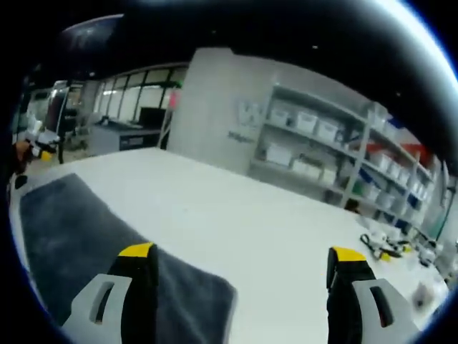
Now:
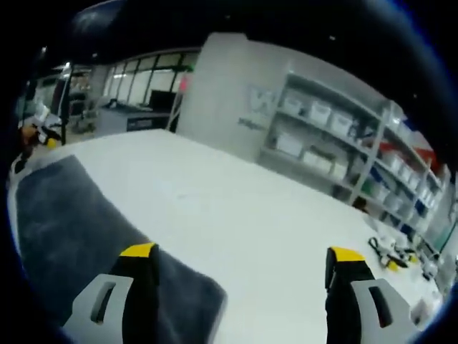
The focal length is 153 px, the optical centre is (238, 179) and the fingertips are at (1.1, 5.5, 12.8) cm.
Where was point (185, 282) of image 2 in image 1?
[200, 282]
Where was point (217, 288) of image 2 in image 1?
[229, 287]
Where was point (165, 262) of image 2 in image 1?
[178, 266]
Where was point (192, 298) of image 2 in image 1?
[208, 296]
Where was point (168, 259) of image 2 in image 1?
[181, 264]
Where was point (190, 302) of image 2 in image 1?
[207, 299]
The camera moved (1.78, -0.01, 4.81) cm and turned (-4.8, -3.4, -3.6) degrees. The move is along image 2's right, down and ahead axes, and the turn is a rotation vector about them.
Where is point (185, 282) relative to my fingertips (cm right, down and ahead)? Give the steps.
Same point in image 1: (200, 282)
Lens distortion: too large to triangulate
Depth by eye: about 18.8 cm
Right of the camera: about -8.3 cm
Down from the camera: about 16.1 cm
From the fingertips = (right, down, depth) - fingertips = (-8.3, 16.1, 18.8) - (1.1, 5.5, 12.8) = (-9.4, 10.6, 6.0) cm
Is that point where the fingertips would close? no
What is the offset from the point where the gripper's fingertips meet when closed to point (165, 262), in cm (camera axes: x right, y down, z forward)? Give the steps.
Same point in image 1: (178, 266)
Lens distortion: too large to triangulate
Depth by eye: about 20.5 cm
Right of the camera: about -12.1 cm
Down from the camera: about 13.9 cm
From the fingertips = (right, down, depth) - fingertips = (-12.1, 13.9, 20.5) - (1.1, 5.5, 12.8) = (-13.2, 8.4, 7.7) cm
Is that point where the fingertips would close? no
